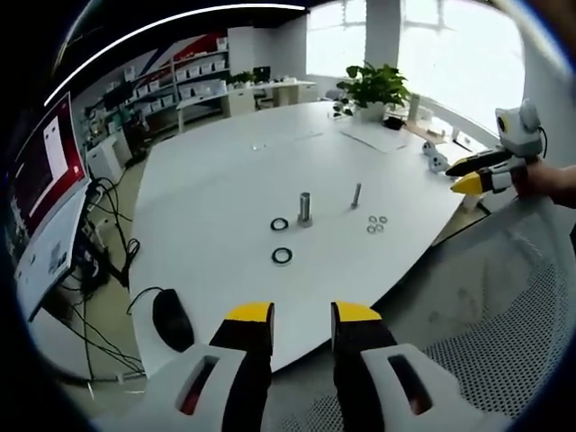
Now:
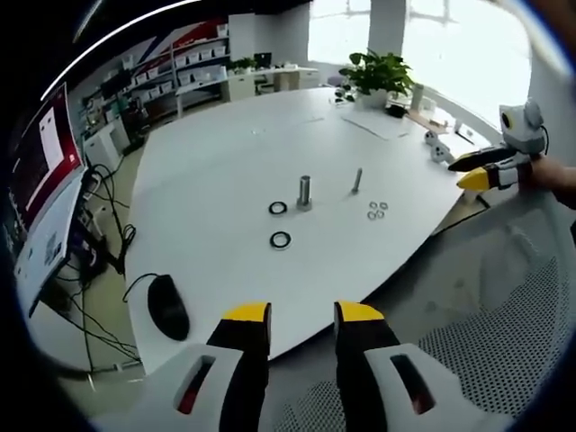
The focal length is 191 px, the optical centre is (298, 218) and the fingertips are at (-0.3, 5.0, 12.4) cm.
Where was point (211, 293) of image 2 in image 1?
[215, 307]
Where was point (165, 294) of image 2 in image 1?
[169, 307]
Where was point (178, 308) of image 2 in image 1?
[183, 320]
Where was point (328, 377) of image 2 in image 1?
[331, 392]
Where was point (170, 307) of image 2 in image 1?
[175, 319]
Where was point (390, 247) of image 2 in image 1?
[390, 260]
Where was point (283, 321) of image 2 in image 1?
[286, 335]
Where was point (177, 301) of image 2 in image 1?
[182, 314]
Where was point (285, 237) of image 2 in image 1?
[287, 253]
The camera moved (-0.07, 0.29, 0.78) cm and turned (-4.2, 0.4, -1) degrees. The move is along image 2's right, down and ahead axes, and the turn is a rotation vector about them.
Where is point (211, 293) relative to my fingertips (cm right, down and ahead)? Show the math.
In image 1: (215, 307)
Lens distortion: too large to triangulate
Depth by eye ≈ 25.4 cm
Right of the camera ≈ -13.3 cm
Down from the camera ≈ 11.4 cm
Offset = (right, down, depth) − fingertips = (-13.3, 11.4, 25.4) − (-0.3, 5.0, 12.4) = (-13.0, 6.4, 13.0) cm
Between the fingers? no
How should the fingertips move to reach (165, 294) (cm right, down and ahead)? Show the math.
In image 1: (169, 307)
Lens distortion: too large to triangulate
Depth by eye ≈ 22.7 cm
Right of the camera ≈ -20.9 cm
Down from the camera ≈ 11.9 cm
Offset = (right, down, depth) − fingertips = (-20.9, 11.9, 22.7) − (-0.3, 5.0, 12.4) = (-20.6, 6.9, 10.3) cm
Between the fingers? no
